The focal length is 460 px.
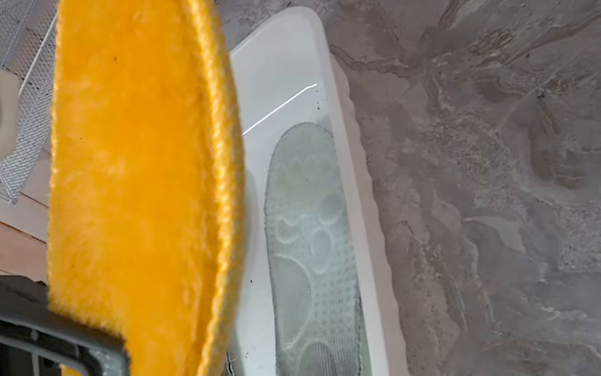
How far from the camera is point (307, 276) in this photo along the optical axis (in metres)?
0.356

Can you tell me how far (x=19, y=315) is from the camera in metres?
0.105

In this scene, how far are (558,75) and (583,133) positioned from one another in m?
0.041

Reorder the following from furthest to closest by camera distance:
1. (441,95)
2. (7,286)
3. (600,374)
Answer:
(441,95) > (600,374) > (7,286)

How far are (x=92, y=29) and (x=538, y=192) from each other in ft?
0.834

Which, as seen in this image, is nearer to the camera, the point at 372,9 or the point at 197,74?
the point at 197,74

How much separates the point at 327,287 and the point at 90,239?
23.5 cm

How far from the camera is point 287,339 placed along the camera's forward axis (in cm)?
34.3

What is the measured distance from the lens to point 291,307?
0.351 metres

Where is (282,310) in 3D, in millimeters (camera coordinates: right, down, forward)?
(-15, 88, 356)

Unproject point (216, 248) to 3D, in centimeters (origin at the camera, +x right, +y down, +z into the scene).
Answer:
(-1.7, 1.1, 9.0)

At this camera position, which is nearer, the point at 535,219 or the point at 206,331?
the point at 206,331

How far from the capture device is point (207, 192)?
95mm

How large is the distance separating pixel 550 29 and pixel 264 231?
22.1 centimetres

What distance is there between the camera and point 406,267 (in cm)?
32.2

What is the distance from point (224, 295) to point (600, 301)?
23.2 centimetres

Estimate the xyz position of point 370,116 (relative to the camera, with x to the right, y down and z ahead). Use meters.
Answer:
(0.048, -0.049, 0.398)

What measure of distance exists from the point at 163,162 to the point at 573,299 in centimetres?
23.3

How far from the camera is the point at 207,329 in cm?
8.8

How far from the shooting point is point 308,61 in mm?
419

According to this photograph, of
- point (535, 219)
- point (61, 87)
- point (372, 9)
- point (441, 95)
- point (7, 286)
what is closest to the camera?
point (7, 286)

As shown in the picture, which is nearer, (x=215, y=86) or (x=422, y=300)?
(x=215, y=86)

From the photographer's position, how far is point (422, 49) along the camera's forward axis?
1.295 ft
